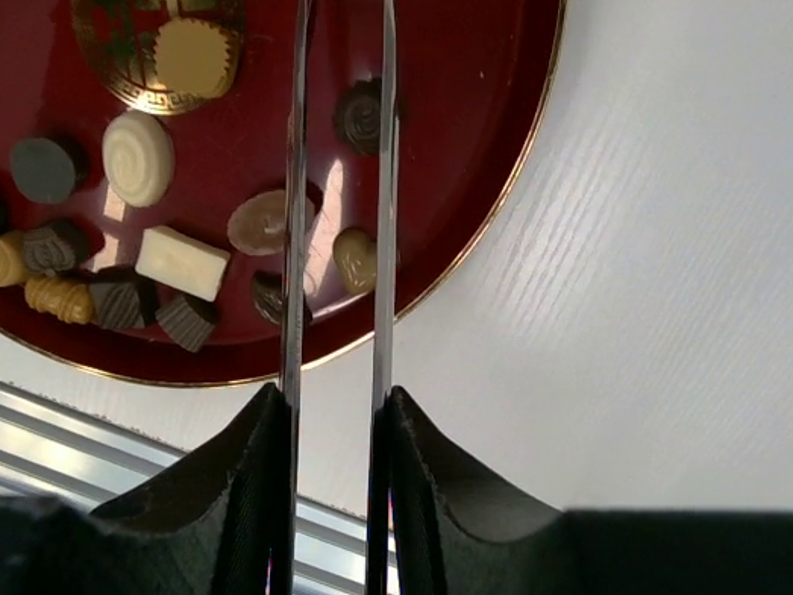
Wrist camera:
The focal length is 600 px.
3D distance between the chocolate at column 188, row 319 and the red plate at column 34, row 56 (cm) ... 12.4
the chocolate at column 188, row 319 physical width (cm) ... 2.3
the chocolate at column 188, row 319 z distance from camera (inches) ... 10.3
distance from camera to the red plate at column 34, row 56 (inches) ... 9.5
